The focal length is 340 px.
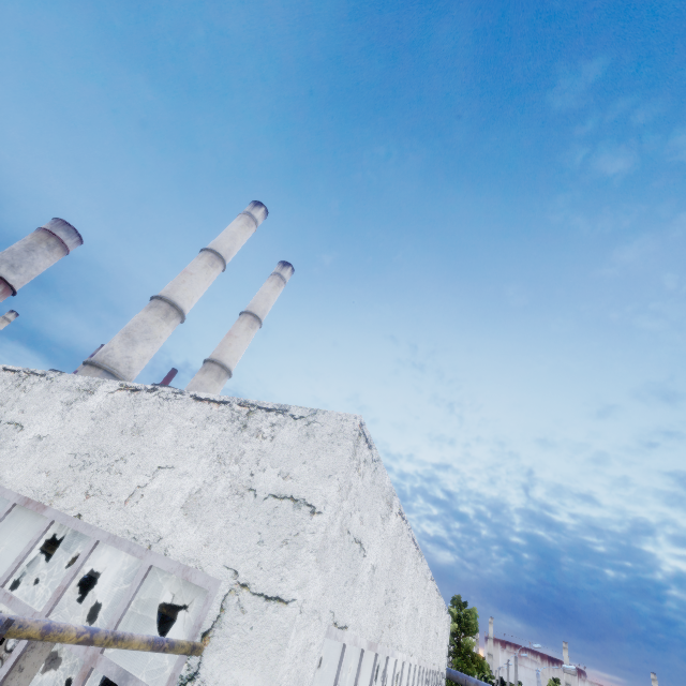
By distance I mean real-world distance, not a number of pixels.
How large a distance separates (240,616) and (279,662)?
724 millimetres

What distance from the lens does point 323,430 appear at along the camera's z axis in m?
5.87

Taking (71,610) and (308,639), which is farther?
(71,610)

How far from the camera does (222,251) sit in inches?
1130

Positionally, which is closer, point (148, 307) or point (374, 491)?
point (374, 491)

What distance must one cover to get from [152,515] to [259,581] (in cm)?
235

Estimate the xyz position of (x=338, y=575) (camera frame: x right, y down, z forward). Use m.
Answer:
(-0.07, 3.55, 5.25)

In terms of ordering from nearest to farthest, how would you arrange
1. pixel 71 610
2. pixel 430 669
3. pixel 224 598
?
pixel 224 598, pixel 71 610, pixel 430 669

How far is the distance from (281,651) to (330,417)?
10.1 feet

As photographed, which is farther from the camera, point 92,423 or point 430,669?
point 430,669

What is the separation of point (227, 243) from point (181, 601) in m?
24.7

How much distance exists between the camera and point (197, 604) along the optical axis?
57.8 ft

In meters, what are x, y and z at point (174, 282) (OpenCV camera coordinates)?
(-12.57, -4.51, 25.55)

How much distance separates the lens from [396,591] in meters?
8.71

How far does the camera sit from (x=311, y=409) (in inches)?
245

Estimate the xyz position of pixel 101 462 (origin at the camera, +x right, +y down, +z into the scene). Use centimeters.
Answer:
(-478, 236, 678)

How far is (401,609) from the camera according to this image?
369 inches

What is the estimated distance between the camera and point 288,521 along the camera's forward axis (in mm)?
4965

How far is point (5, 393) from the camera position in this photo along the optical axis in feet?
31.3

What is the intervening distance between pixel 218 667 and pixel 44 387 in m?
8.78

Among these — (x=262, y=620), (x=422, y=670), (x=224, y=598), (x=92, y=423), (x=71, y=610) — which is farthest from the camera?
(x=422, y=670)

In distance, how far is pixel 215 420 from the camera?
6.70 meters

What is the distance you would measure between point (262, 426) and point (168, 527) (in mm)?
2078
